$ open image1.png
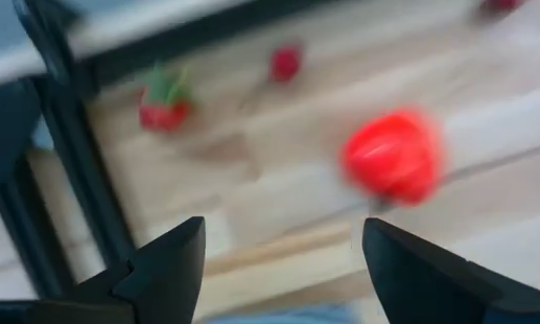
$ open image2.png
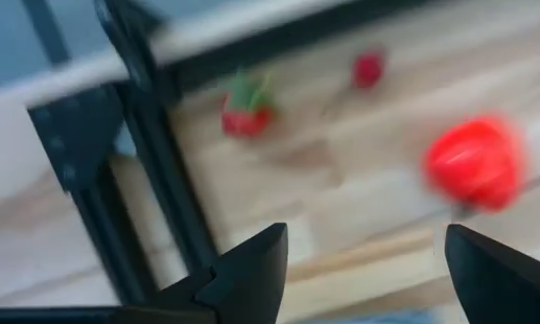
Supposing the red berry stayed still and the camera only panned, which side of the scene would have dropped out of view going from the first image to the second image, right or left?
right
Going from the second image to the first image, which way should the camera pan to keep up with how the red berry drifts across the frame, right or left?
left
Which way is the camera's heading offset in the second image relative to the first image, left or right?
left
